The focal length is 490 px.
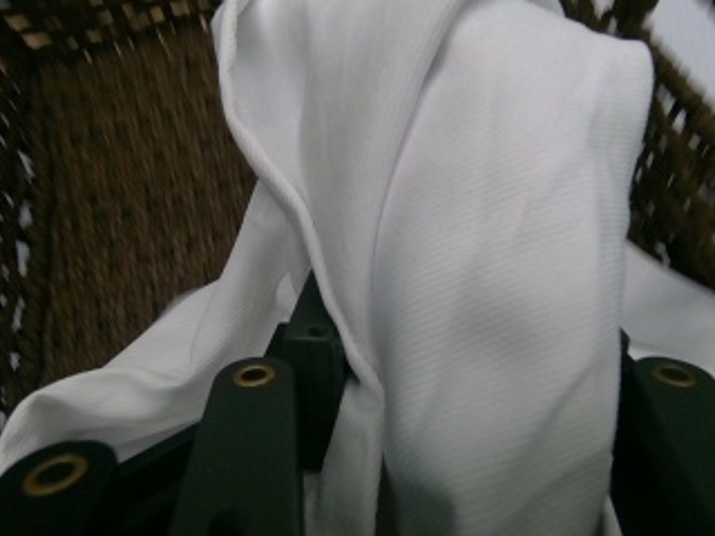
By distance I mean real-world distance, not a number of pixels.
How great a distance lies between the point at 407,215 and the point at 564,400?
3.6 centimetres

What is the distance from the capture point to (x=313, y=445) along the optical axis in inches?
3.17

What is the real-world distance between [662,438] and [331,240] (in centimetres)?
5.9

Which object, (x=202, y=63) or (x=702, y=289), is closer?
(x=702, y=289)

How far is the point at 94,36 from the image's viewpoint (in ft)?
0.814

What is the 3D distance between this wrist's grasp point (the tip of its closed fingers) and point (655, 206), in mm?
129

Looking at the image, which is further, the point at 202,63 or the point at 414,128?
the point at 202,63

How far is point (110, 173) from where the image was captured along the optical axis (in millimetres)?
218

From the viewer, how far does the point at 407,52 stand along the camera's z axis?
0.259ft

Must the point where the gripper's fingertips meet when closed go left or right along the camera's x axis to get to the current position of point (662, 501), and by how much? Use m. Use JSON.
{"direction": "right", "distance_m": 0.022}

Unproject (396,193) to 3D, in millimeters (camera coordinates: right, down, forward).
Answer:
(7, -12, 80)

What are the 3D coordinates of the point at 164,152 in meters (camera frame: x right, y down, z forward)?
(-0.085, -0.051, 0.219)

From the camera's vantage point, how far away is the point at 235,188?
0.208m

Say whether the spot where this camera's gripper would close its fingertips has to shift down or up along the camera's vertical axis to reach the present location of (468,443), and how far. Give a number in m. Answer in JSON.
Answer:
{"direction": "down", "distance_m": 0.023}

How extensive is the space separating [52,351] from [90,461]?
155 mm

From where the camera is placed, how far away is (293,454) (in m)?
0.057

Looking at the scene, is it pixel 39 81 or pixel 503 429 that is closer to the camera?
pixel 503 429

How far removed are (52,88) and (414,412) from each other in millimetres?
253

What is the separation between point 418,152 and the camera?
0.079 meters

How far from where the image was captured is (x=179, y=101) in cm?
22.8

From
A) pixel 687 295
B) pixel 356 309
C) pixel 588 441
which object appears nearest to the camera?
pixel 588 441

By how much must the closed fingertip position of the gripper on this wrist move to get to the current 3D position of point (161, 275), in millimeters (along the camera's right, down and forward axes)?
(-93, 1, 86)

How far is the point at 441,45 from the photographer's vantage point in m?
0.081

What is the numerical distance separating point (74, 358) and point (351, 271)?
153 millimetres

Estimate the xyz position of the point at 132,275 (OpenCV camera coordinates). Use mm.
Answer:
(-90, 3, 199)

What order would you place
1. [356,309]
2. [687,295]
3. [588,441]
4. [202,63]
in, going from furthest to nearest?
[202,63]
[687,295]
[356,309]
[588,441]

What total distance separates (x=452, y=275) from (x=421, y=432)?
0.023m
